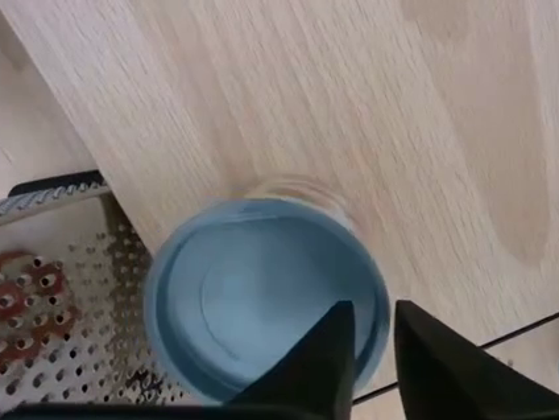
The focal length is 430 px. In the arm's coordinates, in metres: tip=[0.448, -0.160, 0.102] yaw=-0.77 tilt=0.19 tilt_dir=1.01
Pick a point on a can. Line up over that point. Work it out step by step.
Can: at (264, 304)
Spot straight below the gripper: (371, 316)
Offset right in the picture ~ -0.028 m
Offset up in the picture ~ 0.002 m
Picture right, in the arm's axes = (cos(yaw), sin(yaw)) = (cos(-0.77), sin(-0.77)) = (0.718, -0.696)
Picture up, in the arm's axes = (-sin(yaw), cos(yaw)) = (0.696, 0.718)
Move = offset right * picture right + offset up * picture up = -0.028 * (0.718, -0.696) + 0.002 * (0.696, 0.718) = (-0.019, 0.021) m
New position = tip + move = (0.448, -0.160) + (-0.019, 0.021) = (0.429, -0.139) m
Length of the move = sqrt((-0.019)**2 + 0.021**2) = 0.028 m
Lined up before moving (within 0.02 m)? 0.028 >= 0.02, so no
